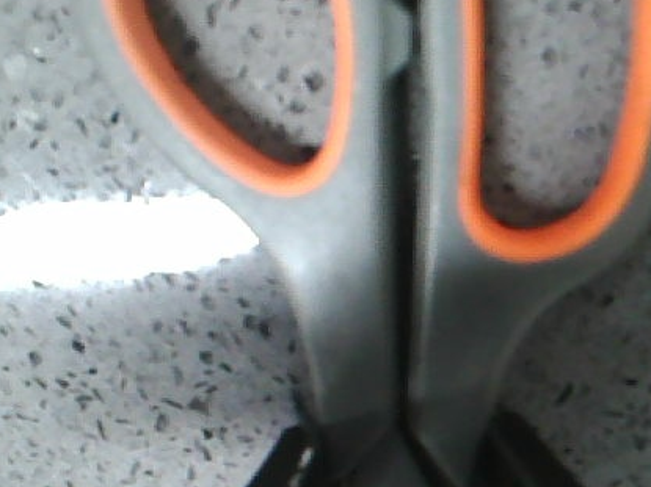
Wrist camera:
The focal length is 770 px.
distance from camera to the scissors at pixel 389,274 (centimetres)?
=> About 10.4 centimetres
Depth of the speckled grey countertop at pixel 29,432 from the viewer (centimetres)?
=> About 13.2 centimetres
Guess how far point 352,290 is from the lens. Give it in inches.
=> About 4.2 inches
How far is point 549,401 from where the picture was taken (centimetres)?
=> About 11.9 centimetres
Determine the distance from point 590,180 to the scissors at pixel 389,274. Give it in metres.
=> About 0.031 metres
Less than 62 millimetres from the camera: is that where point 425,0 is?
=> No
